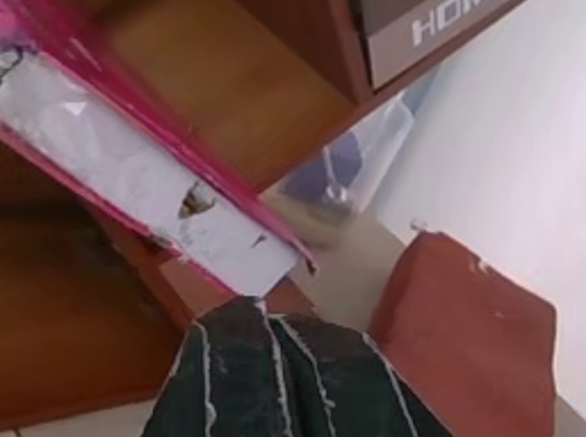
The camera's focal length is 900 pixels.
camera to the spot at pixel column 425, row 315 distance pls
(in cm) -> 61.3cm
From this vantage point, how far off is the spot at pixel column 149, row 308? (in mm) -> 533mm
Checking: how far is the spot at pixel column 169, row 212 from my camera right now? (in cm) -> 29.0cm
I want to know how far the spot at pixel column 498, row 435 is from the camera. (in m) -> 0.537m
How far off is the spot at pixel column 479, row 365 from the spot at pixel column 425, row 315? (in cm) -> 4.9cm
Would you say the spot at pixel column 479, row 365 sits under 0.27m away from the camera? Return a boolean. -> false
